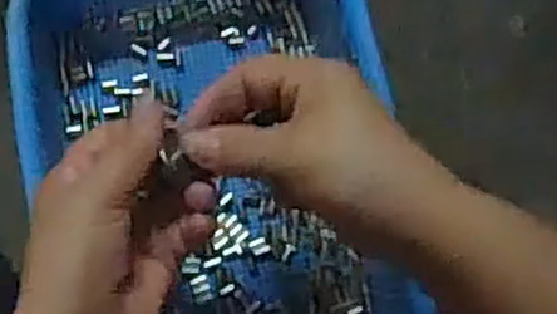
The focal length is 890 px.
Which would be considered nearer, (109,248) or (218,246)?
(109,248)

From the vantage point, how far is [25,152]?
0.492 m

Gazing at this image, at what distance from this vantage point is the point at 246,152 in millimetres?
414

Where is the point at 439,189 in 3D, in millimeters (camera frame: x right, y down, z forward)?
(70, 14, 404)

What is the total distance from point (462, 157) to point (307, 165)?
23.51 inches

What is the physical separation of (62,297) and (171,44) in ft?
0.802

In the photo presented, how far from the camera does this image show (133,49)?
57.9 centimetres

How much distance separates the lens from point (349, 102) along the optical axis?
1.372 ft

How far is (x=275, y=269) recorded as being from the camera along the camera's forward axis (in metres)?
0.558

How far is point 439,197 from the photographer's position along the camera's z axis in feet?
1.324

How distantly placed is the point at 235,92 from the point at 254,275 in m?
0.168

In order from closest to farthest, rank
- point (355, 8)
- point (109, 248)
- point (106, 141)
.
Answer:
point (109, 248) < point (106, 141) < point (355, 8)

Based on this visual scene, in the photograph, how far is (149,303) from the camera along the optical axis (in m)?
0.414

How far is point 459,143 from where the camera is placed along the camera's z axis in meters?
0.980

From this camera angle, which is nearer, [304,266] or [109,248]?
[109,248]

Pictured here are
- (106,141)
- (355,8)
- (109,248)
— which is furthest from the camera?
(355,8)

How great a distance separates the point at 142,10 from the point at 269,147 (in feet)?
0.701

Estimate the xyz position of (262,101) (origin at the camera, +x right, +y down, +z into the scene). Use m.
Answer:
(-0.007, -0.026, 0.418)

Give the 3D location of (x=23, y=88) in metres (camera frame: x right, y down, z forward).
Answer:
(-0.145, -0.039, 0.497)

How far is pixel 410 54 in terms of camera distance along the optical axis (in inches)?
39.16

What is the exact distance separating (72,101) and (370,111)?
227 millimetres

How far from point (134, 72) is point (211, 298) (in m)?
0.153

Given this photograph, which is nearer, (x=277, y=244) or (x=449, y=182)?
(x=449, y=182)
